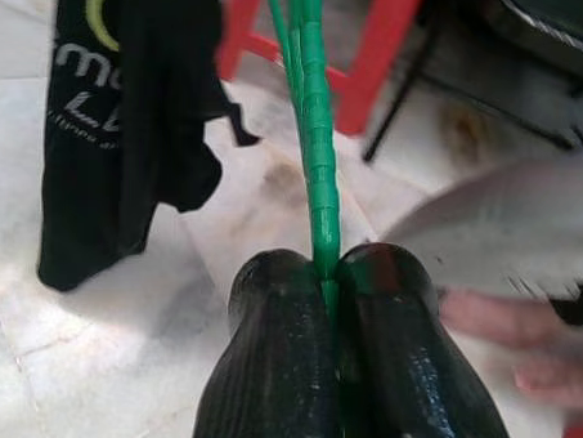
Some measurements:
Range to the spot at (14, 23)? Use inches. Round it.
About 38 in.
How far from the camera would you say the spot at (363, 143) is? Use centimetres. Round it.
About 106 cm.
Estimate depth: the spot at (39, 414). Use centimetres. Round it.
About 72 cm.
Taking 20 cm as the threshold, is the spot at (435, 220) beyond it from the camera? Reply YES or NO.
YES.
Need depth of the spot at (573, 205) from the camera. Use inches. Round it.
About 13 in.
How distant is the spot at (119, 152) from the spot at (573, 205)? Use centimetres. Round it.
About 40 cm.
